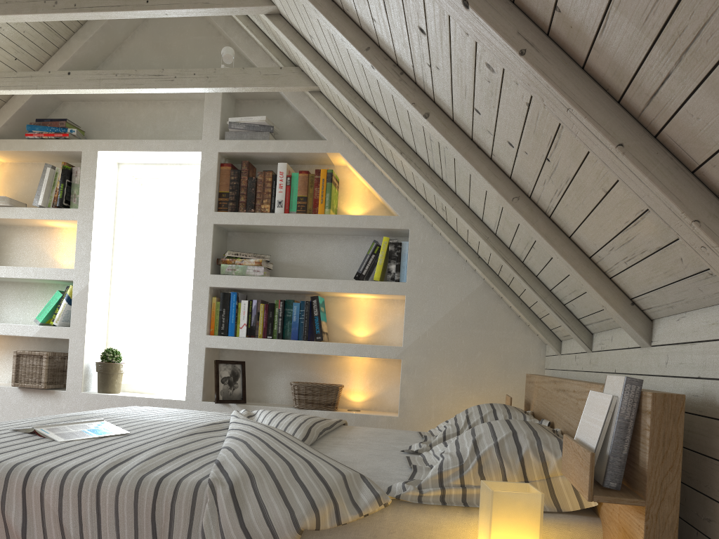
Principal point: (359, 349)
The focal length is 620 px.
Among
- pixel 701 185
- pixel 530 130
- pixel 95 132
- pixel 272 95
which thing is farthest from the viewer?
pixel 95 132

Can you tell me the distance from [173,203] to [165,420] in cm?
192

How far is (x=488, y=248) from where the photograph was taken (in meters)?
1.99

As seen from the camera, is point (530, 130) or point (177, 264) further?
point (177, 264)

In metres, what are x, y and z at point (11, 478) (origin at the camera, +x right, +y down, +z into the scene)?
(-0.76, 0.28, 1.34)

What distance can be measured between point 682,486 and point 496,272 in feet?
5.09

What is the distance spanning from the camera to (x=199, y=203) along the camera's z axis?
327cm

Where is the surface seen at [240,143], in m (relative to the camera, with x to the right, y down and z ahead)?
(-0.63, -1.08, 3.25)

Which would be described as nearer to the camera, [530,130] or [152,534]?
[530,130]

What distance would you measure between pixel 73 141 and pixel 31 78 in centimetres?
56

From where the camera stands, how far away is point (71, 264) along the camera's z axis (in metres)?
3.61

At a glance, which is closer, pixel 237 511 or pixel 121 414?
pixel 237 511

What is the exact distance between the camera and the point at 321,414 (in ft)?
10.3

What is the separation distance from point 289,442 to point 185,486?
340 mm

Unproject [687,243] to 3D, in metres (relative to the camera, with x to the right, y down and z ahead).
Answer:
(0.42, -0.14, 0.79)

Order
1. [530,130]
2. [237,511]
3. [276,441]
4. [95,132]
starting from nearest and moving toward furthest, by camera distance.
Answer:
[530,130] < [237,511] < [276,441] < [95,132]

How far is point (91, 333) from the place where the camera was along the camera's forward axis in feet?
11.2

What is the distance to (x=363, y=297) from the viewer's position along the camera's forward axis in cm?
332

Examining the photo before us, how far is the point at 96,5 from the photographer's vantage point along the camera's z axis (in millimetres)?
2144

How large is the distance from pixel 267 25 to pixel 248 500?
2.07 metres

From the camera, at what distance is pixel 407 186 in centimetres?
261

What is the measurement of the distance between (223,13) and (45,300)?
7.34 ft

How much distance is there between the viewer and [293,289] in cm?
318
